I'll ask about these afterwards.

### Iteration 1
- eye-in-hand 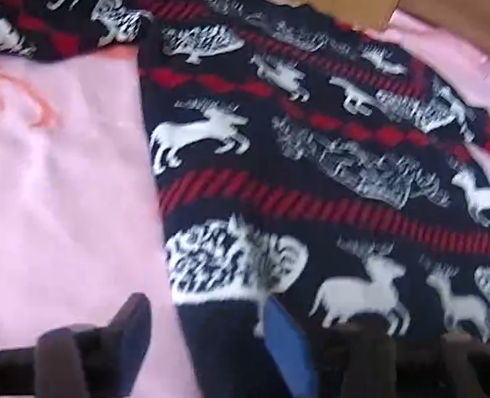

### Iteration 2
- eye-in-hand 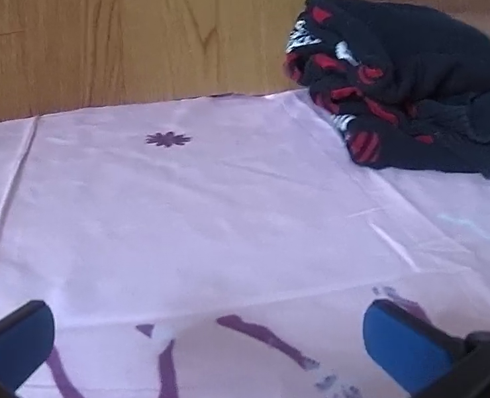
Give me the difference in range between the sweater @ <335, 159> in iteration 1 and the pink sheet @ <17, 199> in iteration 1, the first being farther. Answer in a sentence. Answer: I'd say 12.3 centimetres.
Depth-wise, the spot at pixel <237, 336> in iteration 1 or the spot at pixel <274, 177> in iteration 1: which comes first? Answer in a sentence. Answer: It looks like the spot at pixel <237, 336> in iteration 1 is nearer.
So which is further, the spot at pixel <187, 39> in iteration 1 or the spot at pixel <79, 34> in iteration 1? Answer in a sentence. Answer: The spot at pixel <187, 39> in iteration 1 is the more distant one.
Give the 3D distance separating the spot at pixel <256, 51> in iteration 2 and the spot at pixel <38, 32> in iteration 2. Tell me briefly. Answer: Looks like 21.1 centimetres.
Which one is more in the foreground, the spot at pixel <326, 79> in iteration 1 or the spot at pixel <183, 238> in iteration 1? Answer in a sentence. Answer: The closer one is the spot at pixel <183, 238> in iteration 1.
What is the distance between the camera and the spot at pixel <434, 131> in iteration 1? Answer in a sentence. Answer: It's about 45.7 centimetres away.
